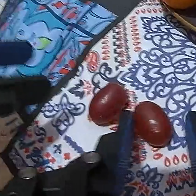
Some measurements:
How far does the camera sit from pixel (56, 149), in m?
0.141
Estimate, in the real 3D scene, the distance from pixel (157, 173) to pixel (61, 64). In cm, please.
11.4
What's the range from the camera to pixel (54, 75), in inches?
6.8
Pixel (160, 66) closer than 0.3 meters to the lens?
yep
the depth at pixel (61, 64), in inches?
6.9
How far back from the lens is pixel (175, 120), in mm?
122
